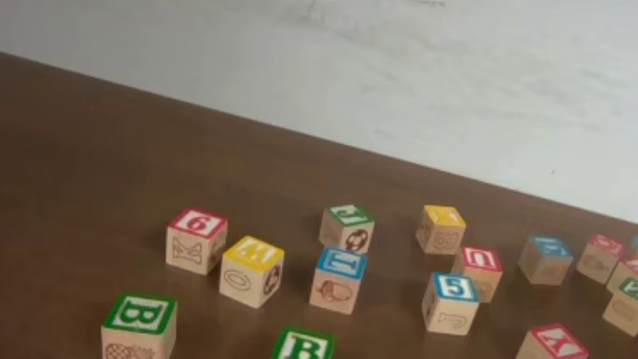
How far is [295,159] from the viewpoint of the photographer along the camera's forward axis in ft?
1.895

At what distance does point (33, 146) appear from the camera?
0.511 metres

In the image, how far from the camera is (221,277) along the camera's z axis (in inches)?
14.57

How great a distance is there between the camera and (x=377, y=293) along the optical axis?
0.402 m

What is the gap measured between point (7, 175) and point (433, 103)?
1.268 ft

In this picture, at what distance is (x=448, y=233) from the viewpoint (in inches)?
17.81

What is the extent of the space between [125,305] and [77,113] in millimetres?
328

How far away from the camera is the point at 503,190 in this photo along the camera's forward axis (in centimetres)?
60.4

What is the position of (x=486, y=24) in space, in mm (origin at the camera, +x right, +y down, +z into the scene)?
(167, -154, 546)

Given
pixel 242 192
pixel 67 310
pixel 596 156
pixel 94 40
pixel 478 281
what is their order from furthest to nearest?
pixel 94 40 > pixel 596 156 > pixel 242 192 > pixel 478 281 > pixel 67 310

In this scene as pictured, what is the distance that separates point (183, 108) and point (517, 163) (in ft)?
1.212

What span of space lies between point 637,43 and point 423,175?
25.1 centimetres

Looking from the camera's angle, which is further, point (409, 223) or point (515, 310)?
point (409, 223)

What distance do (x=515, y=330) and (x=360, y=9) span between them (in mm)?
352

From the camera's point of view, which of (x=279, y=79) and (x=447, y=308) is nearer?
(x=447, y=308)

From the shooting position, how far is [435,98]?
588mm

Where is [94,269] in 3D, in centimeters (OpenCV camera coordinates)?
(-14.2, 5.9, 38.0)

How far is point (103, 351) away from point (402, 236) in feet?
0.847

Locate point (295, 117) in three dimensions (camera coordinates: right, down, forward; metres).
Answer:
(-0.024, -0.068, 0.637)

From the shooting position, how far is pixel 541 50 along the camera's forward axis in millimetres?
541

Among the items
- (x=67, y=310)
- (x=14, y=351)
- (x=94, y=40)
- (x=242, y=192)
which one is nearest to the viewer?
(x=14, y=351)

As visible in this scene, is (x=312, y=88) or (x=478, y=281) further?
(x=312, y=88)

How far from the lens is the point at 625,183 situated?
0.572 metres
